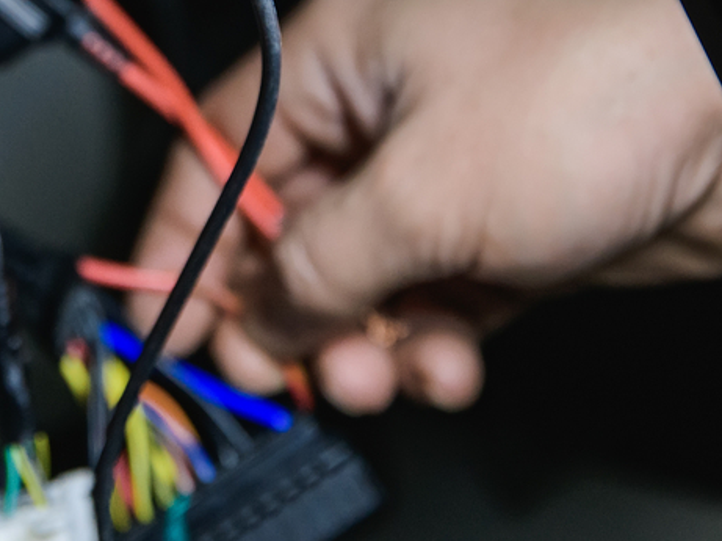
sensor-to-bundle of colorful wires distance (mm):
358
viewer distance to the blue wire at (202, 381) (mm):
378
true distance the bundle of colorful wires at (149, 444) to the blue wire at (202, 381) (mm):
25
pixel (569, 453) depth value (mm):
396
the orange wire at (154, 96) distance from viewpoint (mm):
376
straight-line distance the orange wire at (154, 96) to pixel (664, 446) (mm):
141
